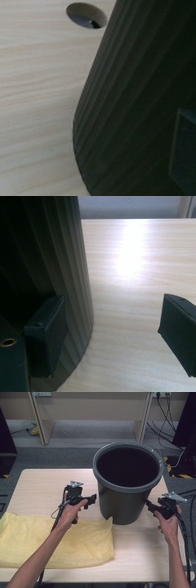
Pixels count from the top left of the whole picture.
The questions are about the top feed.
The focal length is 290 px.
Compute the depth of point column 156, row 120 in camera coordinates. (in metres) About 0.139 m from the camera.
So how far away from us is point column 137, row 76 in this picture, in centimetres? It's about 14.6 cm away.
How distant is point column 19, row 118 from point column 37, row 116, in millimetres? Looks like 15 mm.
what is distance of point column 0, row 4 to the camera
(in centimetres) 31.1 cm from the camera.
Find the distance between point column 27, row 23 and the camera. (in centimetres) Its depth is about 30.6 cm.
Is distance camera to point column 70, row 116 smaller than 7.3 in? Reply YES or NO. NO
